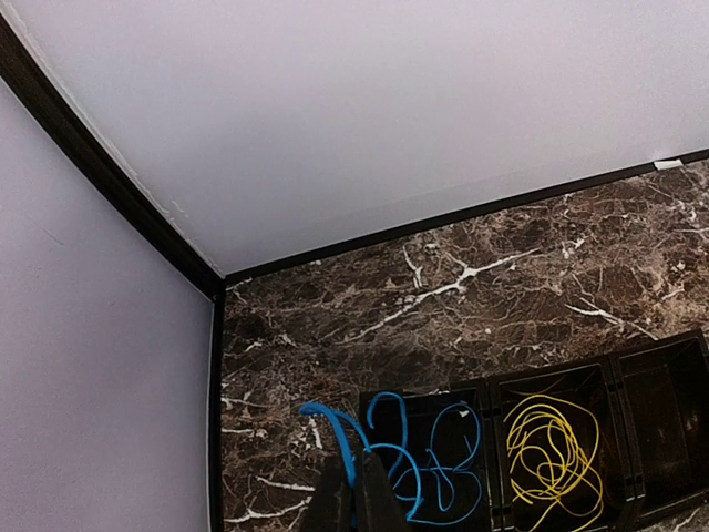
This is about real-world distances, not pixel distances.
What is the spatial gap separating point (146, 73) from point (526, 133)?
466mm

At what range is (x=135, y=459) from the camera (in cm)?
34.1

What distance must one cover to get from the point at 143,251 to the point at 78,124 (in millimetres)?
198

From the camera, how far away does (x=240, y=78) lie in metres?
0.35

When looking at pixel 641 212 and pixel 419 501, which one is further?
pixel 641 212

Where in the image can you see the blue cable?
(447, 462)

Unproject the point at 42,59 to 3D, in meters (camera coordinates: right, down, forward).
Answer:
(-0.331, -0.227, 0.279)

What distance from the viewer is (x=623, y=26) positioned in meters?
0.31

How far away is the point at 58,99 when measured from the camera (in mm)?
314

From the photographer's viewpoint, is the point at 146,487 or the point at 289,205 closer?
the point at 146,487

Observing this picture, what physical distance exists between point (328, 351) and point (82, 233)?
334 mm

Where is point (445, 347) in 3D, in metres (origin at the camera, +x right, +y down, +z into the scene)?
(0.117, 0.093, 0.427)

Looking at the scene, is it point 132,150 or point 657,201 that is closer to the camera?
point 132,150

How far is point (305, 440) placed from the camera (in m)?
0.41

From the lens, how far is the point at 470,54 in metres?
0.35

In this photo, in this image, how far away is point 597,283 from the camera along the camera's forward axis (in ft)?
1.33

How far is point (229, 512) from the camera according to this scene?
38.0cm

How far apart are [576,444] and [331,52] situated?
17.90 inches
